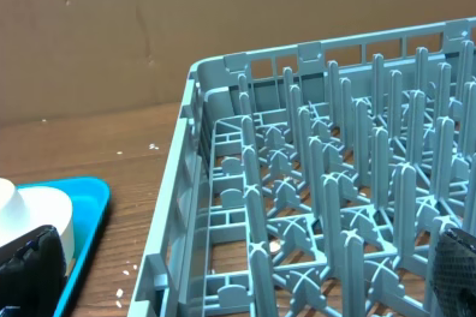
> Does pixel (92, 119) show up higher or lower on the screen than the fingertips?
higher
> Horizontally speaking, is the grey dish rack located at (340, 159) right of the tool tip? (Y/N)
Y
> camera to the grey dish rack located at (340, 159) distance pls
about 40.0 centimetres
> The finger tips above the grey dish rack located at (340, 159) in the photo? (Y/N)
N
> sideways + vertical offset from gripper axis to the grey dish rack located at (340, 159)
right: 9.3 centimetres, then down: 14.5 centimetres
